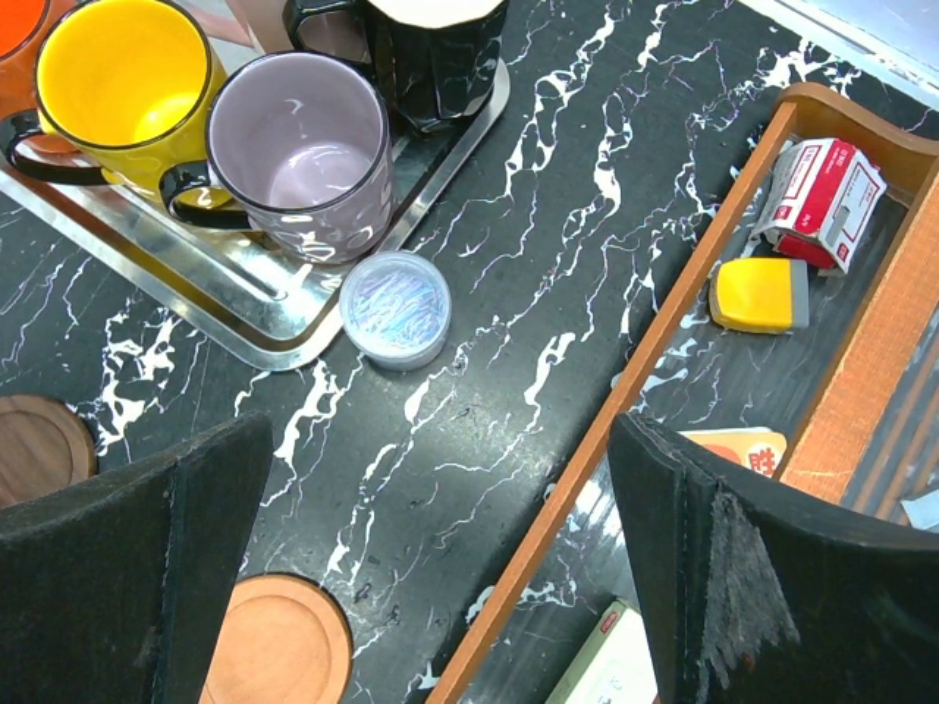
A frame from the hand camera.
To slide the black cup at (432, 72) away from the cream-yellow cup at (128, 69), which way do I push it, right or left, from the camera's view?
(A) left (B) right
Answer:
B
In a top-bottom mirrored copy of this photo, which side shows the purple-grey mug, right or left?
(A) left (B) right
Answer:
A
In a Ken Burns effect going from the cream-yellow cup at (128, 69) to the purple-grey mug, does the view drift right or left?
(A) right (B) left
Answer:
A
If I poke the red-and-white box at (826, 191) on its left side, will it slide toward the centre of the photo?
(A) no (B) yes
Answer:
A
